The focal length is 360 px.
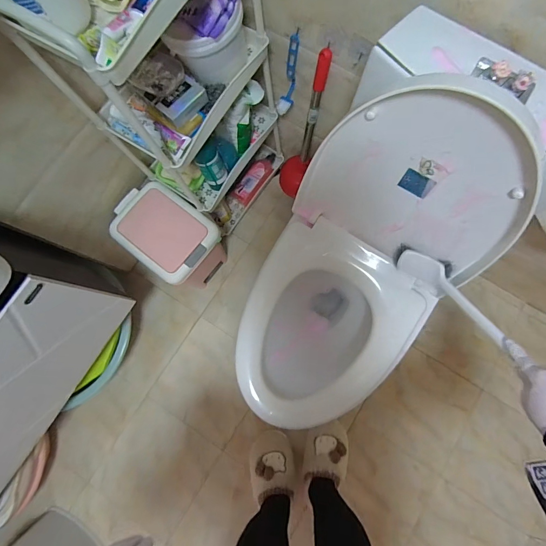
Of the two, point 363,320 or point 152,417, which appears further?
point 152,417

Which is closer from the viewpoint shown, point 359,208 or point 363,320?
point 359,208

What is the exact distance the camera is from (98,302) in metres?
0.757

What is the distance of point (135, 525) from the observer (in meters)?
1.113

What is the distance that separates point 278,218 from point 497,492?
1089 mm

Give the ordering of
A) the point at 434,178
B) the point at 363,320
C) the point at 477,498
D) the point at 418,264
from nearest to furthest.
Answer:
the point at 434,178 → the point at 418,264 → the point at 363,320 → the point at 477,498

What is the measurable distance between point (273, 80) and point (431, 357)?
3.227ft

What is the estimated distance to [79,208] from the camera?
2.868ft

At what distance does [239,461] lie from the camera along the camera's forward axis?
3.728 ft

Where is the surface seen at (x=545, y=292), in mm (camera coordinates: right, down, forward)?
(825, 55, 1074)

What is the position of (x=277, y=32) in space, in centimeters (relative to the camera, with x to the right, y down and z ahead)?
(1.0, -52.5, 74.0)

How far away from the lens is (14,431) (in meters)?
0.757

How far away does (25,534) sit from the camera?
1043 millimetres

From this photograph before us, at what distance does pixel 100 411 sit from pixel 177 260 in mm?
625

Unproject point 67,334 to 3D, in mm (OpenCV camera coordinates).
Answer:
(-410, 119, 720)

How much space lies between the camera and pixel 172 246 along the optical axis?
0.917 m

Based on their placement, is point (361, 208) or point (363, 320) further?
point (363, 320)

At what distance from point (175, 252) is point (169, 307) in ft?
1.241

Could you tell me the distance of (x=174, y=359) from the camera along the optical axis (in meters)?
1.211

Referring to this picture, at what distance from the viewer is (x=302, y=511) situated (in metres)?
1.087

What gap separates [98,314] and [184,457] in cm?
62.0

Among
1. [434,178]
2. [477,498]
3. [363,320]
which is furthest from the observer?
[477,498]

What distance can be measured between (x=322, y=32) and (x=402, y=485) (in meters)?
1.255
